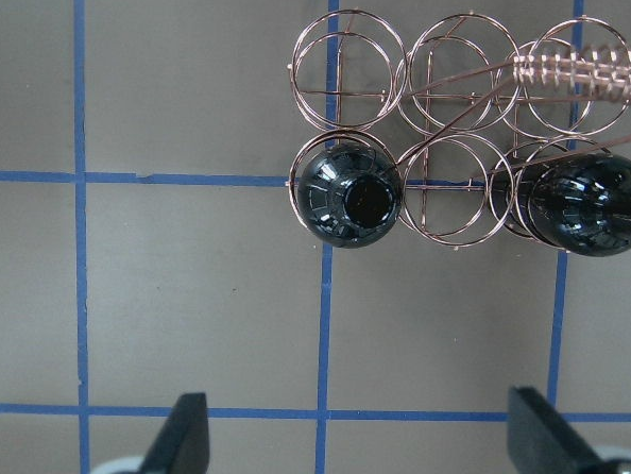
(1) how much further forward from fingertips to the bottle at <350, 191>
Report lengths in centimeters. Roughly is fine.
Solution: 8 cm
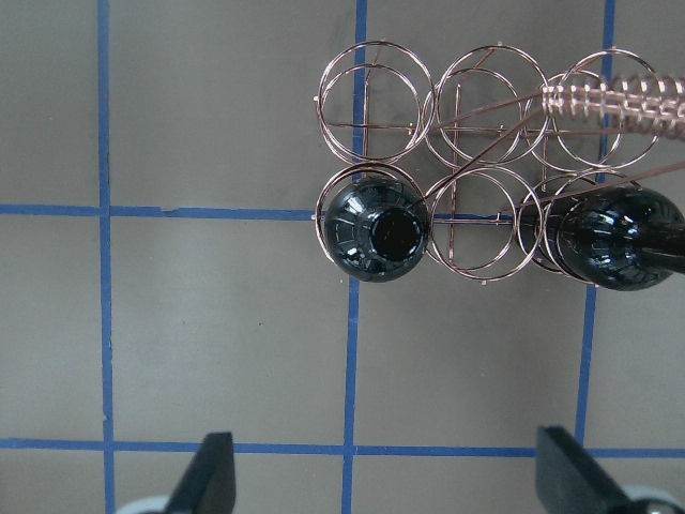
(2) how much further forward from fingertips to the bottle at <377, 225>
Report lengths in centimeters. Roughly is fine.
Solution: 8 cm
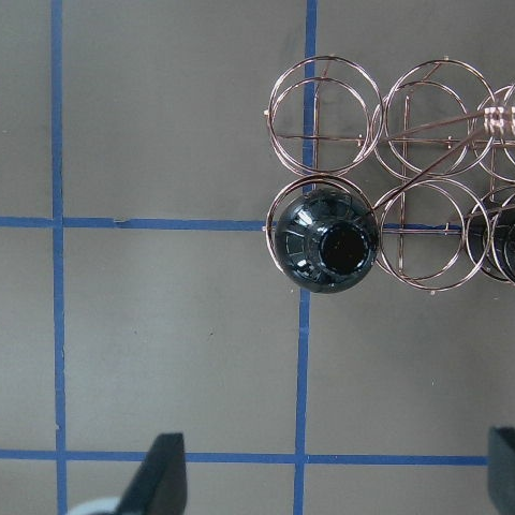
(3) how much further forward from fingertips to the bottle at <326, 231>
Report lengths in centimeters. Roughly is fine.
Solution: 8 cm
